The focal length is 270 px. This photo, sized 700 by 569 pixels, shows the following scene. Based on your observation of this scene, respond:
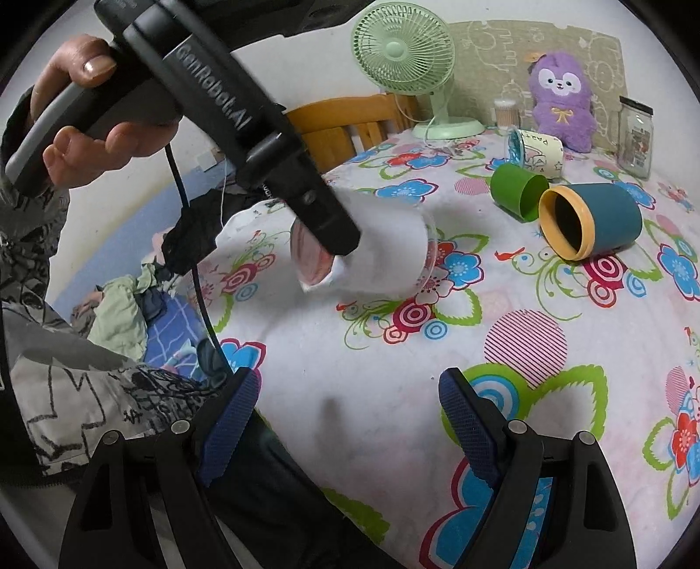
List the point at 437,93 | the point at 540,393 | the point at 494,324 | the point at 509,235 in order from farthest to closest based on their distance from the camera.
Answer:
the point at 437,93
the point at 509,235
the point at 494,324
the point at 540,393

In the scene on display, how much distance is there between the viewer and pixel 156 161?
0.928 m

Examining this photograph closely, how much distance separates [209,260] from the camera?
37.7 cm

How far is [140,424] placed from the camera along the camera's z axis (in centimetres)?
15.6

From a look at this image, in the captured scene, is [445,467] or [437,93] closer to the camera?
[445,467]

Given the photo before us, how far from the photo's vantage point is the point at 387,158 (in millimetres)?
452

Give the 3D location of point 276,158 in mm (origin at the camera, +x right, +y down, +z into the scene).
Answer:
(-18, -37, 61)

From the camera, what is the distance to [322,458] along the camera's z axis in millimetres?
138

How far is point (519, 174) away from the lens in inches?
7.86

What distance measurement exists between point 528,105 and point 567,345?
1.954ft

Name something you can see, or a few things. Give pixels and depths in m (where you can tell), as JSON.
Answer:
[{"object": "purple plush toy", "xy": [562, 101]}, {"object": "glass jar", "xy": [635, 131]}, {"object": "green cup", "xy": [516, 193], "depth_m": 0.202}, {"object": "cream printed cup", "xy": [532, 151], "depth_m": 0.231}, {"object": "green desk fan", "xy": [407, 57]}]

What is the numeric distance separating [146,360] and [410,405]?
105.8cm

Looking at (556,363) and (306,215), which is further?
(556,363)

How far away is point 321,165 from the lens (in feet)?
3.368

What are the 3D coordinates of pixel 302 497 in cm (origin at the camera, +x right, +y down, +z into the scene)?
(-2.6, 11.4, 12.4)

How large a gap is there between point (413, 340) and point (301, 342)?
3.38 inches

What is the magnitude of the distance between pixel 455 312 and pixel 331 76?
912 millimetres

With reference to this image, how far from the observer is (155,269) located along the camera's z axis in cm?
102.5
